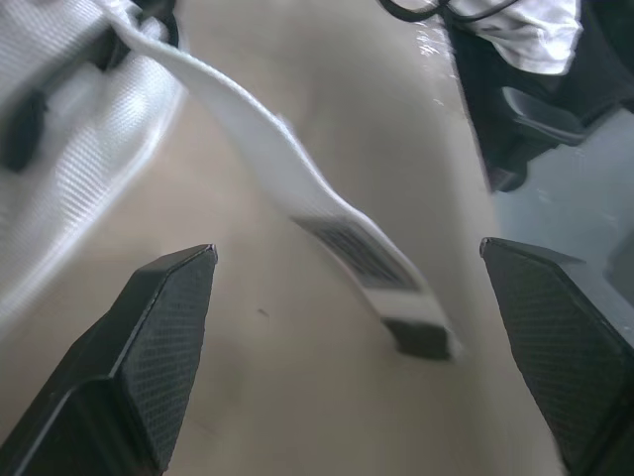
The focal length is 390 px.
- i need the depth for the loose white strap at 288,178
- It's about 10.4 centimeters away.
- What is the distance between the loose white strap at 288,178 and the surface at 368,323, measured point to point?
- Best guess: 8.1 centimeters.
- If I'm looking through this camera, how far away is the surface at 342,74?
- Depth: 25.4 centimeters.
- i need the depth for the surface at 84,267
- About 13.4 centimeters.
- From the camera, how far is the surface at 368,323?
- I'd estimate 16.0 centimeters.
- From where this photo was taken, how far away is the surface at 575,90?
- Roughly 84.3 centimeters from the viewpoint.
- the depth at the surface at 304,105?
- Roughly 22.3 centimeters from the viewpoint.
